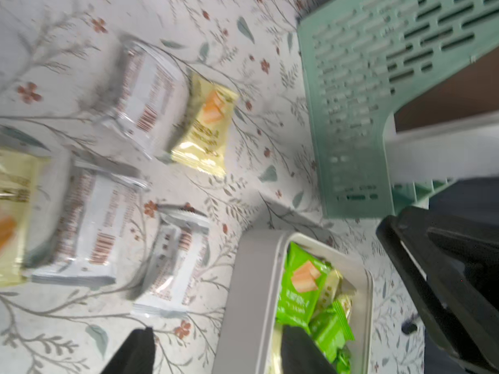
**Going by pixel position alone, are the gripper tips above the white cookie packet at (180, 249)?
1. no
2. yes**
1.

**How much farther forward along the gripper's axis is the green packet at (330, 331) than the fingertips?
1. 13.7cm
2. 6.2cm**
1.

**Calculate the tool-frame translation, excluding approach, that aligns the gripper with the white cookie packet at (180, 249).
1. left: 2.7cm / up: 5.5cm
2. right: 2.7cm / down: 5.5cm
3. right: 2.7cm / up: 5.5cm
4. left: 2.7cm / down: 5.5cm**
4.

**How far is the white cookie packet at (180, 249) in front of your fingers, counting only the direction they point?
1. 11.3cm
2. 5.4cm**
1.

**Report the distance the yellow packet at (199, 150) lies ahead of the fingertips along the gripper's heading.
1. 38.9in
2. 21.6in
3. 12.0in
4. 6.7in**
4.

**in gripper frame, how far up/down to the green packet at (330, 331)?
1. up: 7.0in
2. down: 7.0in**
2.

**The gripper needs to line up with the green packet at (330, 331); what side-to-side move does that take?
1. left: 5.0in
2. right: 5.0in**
2.

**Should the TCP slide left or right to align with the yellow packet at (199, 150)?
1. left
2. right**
1.

